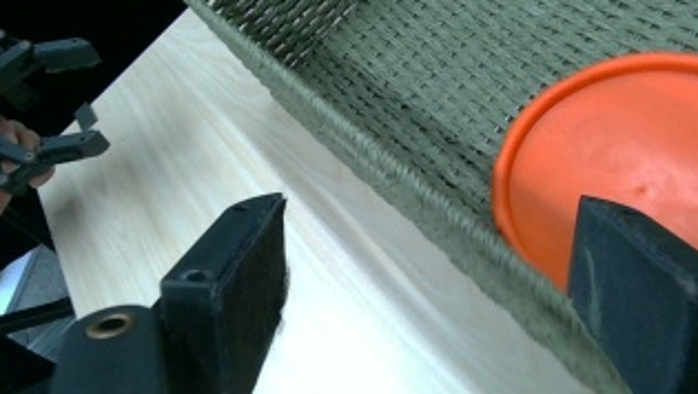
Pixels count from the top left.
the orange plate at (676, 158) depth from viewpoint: 9.0 inches.
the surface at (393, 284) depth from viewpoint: 11.5 inches.
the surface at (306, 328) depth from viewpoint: 12.2 inches.
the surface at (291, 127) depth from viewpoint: 15.6 inches.
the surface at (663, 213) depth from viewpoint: 8.7 inches.
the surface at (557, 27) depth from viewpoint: 12.3 inches.
